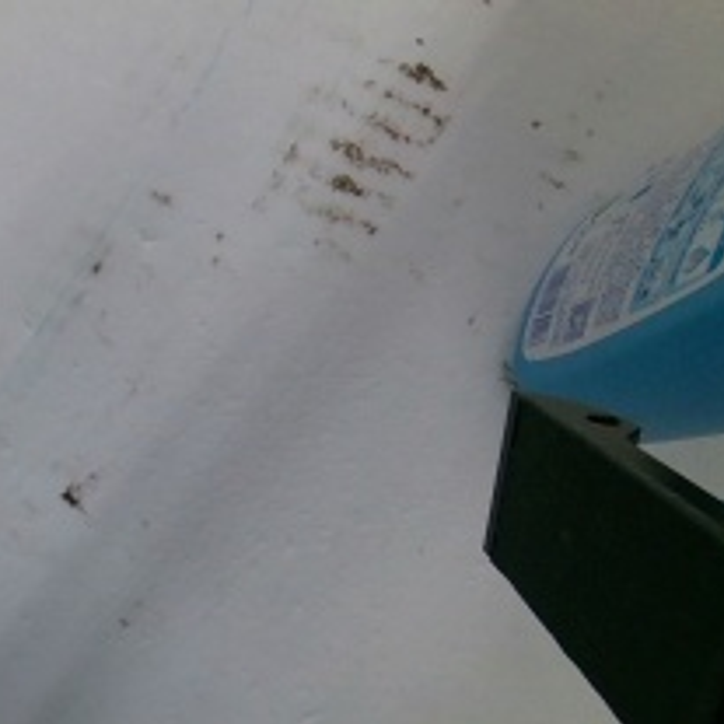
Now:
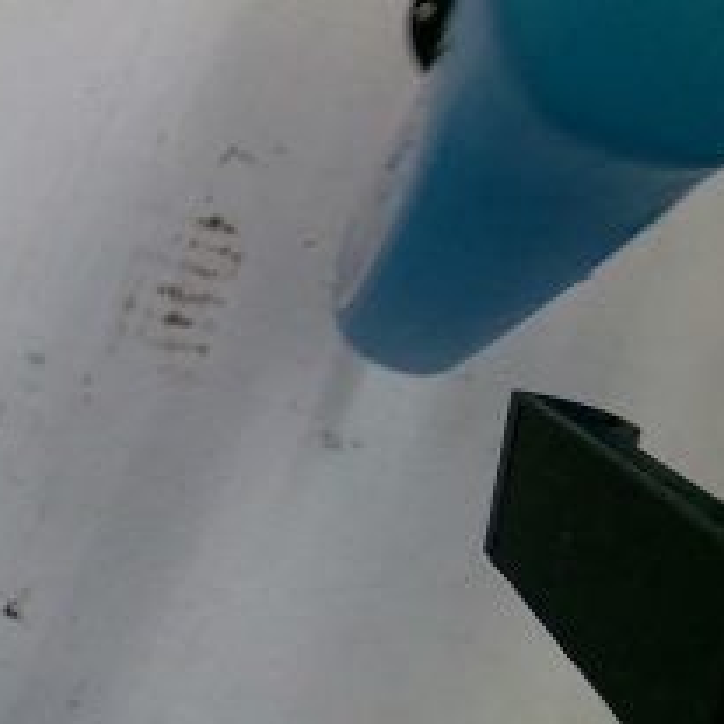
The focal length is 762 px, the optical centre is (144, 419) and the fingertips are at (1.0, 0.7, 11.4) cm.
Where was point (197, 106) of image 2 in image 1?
out of view
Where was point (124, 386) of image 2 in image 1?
[263, 254]
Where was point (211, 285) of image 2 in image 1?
[399, 150]
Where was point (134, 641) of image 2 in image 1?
[212, 565]
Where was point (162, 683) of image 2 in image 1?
[235, 622]
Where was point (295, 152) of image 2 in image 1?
[544, 3]
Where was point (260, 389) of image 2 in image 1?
[433, 292]
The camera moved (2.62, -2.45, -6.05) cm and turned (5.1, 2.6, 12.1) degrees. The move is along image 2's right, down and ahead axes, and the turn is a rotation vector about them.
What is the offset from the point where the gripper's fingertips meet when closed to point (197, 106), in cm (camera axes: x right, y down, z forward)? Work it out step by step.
Same point in image 1: out of view, so can't triangulate
Depth by eye ≈ 33.6 cm
Right of the camera = (x - centre x) * depth / focal length = (197 - 144) * 33.6 / 762 = 2.3 cm
Down from the camera = (y - centre y) * depth / focal length = (106 - 419) * 33.6 / 762 = -13.8 cm
Offset = (right, down, depth) - fingertips = (2.3, -13.8, 33.6) - (1.0, 0.7, 11.4) = (1.3, -14.5, 22.2) cm
Between the fingers? no
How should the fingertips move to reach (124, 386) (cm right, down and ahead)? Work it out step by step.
Same point in image 1: (263, 254)
Lens distortion: small
Without the rotation = (263, 254) rotated by (-5.1, -2.6, -12.1) degrees = (197, 307)
Disparity in y = 307 - 386 = -79 px
Pixels from centre = 307 - 419 = -112 px
Depth = (focal length * move down - pixels from centre * move ahead) / disparity = (762 * (-2.45) - (-112) * (-6.05)) / (-79) = (-1866.9 - 677.6) / (-79) = -2544.5 / (-79) = 32.2 cm
Right of the camera = (x - centre x) * depth / focal length = (124 - 144) * 32.2 / 762 = -0.8 cm
Down from the camera = (y - centre y) * depth / focal length = (386 - 419) * 32.2 / 762 = -1.4 cm
Offset = (right, down, depth) - fingertips = (-0.8, -1.4, 32.2) - (1.0, 0.7, 11.4) = (-1.8, -2.1, 20.8) cm
Between the fingers? no
